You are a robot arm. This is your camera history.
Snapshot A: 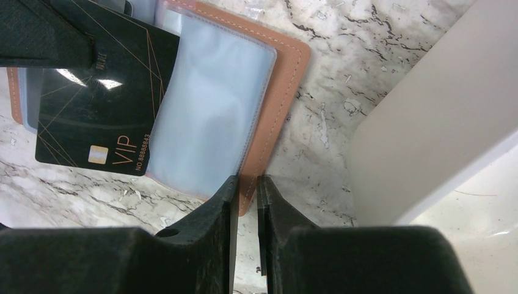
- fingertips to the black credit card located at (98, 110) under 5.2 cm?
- No.
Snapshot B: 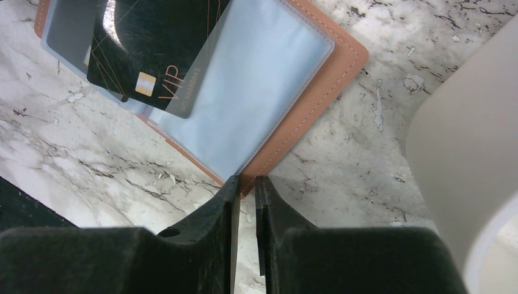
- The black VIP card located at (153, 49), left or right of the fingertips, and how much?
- Left 4.6 cm.
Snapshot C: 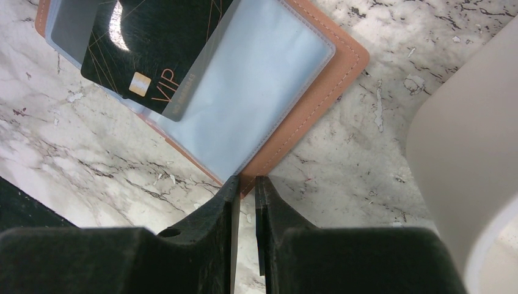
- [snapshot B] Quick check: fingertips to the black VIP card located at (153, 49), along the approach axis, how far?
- About 3.9 cm.
